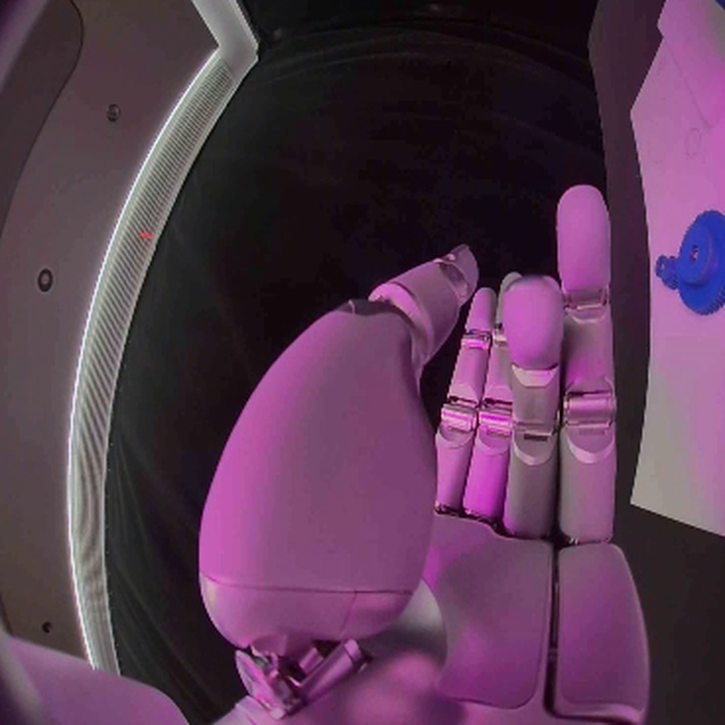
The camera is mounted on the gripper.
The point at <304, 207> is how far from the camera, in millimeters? Approx. 730 mm
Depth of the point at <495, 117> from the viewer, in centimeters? Approx. 59.2 cm
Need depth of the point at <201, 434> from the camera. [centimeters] Approx. 73.8 cm
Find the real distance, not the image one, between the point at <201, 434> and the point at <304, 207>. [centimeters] Approx. 60.7 cm
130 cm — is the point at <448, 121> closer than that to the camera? Yes
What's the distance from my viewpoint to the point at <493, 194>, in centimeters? Approx. 56.2 cm
